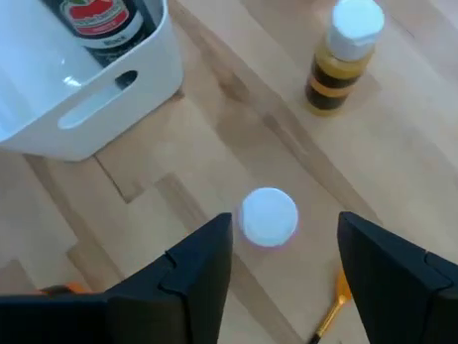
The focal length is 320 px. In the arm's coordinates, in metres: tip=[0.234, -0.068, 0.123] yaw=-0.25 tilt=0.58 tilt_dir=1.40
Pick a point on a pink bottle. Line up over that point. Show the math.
Pink bottle: at (269, 215)
Spot straight below the gripper: (289, 231)
Gap right in the image ≈ -0.010 m
Gap up in the image ≈ 0.007 m
Image right, in the arm's axes = (cos(yaw), sin(yaw)) = (cos(-0.25), sin(-0.25)) = (0.969, -0.247)
Image up, in the arm's axes = (-sin(yaw), cos(yaw)) = (0.247, 0.969)
Move = gap right · image right + gap up · image up = -0.010 · (0.969, -0.247) + 0.007 · (0.247, 0.969) = (-0.008, 0.009) m
Target = tip + move = (0.234, -0.068) + (-0.008, 0.009) = (0.226, -0.059) m
Distance to move = √((-0.008)² + 0.009²) = 0.012 m
Already lined up (within 0.02 m)? 0.012 < 0.02, so yes
